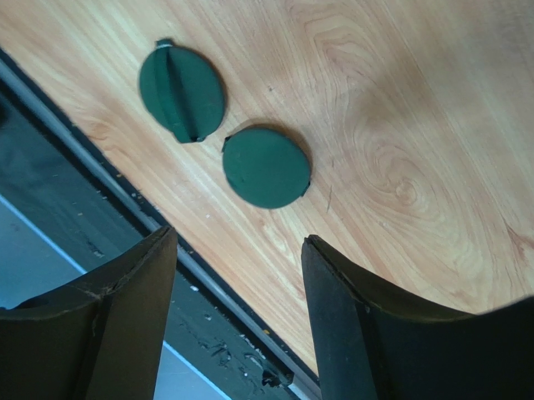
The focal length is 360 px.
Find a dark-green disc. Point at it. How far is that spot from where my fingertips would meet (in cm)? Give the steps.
Where the fingertips would meet: pixel (237, 240), depth ≈ 14.9 cm
Dark-green disc: pixel (267, 165), depth ≈ 20.2 cm
Ahead = object depth − fingertip depth = 20.2 − 14.9 = 5.3 cm
Right of the fingertips ≈ 1.7 cm
Down from the fingertips ≈ -3.6 cm
Straight-line distance = √(ahead² + right² + down²) = √(5.3² + 1.7² + (-3.6)²) = 6.6 cm
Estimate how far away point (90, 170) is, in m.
0.28
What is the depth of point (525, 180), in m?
0.16
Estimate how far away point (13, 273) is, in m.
0.45
